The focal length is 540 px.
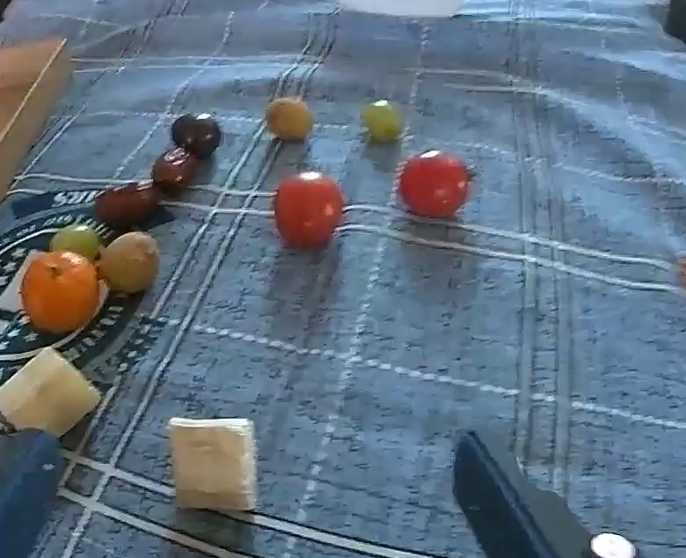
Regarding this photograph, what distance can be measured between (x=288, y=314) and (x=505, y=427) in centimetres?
9.5

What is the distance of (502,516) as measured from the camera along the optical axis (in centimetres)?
8.8

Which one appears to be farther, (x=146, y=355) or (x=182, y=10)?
(x=182, y=10)

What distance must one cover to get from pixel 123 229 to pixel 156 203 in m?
0.02

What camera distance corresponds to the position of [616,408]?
0.610 ft

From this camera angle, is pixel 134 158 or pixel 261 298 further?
pixel 134 158

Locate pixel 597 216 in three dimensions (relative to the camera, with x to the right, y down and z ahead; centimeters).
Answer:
(13.2, -3.2, 25.6)

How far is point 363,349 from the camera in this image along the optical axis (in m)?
0.20

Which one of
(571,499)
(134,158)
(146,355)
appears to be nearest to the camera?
(571,499)

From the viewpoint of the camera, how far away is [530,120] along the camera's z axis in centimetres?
31.2

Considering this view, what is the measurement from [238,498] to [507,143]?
0.24 m

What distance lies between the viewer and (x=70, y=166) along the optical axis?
287 millimetres

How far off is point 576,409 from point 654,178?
0.17 metres

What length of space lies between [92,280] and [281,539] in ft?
0.42

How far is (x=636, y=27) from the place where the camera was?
1.416 ft

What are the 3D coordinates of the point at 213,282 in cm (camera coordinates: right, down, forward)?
(-5.5, 0.2, 22.8)

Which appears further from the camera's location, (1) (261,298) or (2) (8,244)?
(2) (8,244)

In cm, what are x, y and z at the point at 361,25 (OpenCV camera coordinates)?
(1.9, -19.3, 38.5)

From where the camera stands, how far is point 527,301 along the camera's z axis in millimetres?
221

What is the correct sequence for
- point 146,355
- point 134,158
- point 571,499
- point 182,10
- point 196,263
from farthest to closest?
point 182,10 > point 134,158 > point 196,263 > point 146,355 > point 571,499

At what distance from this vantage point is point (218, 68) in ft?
1.18

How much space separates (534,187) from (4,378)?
266 mm

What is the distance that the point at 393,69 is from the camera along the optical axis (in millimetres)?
348
